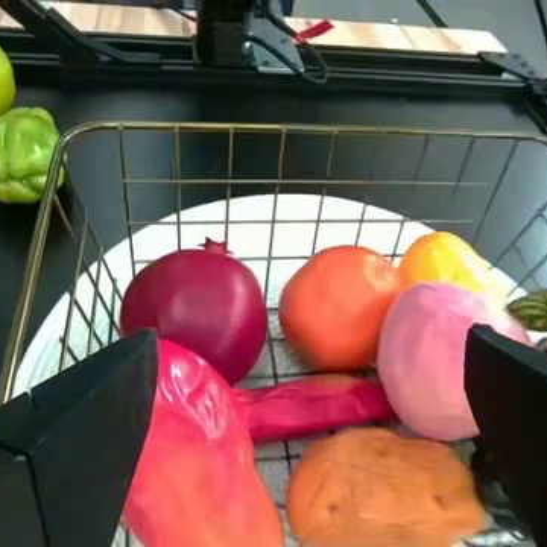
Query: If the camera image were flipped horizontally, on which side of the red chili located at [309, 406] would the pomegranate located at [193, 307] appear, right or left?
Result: Right.
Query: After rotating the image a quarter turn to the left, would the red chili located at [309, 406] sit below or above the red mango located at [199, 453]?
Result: Above.
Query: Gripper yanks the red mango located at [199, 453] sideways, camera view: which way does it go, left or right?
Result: Right.
